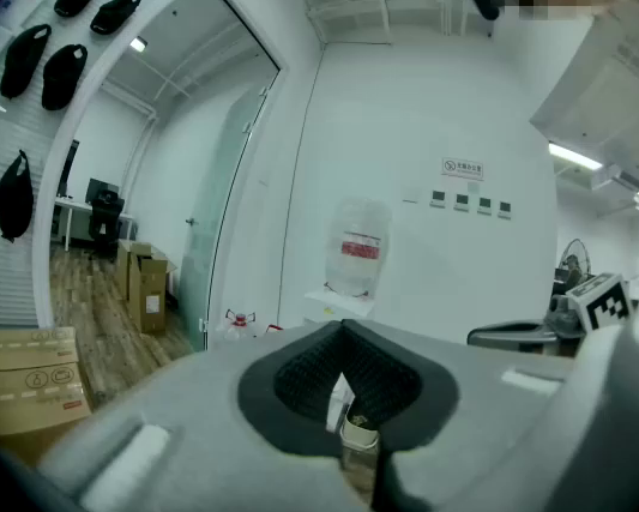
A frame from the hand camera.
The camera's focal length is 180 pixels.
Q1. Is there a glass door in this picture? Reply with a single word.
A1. Yes

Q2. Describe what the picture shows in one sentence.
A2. A wide-angle view over a grey gripper with dark jaws shows a white wall with a large clear water bottle and a row of small switches, with cardboard boxes and a doorway into another room on the left.

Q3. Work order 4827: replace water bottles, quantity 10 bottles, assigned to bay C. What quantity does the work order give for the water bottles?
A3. 10 bottles

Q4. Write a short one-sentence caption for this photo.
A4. A gripper's-eye view of a white-walled office with a large water bottle and an open doorway.

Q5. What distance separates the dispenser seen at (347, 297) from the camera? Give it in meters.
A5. 0.842 m

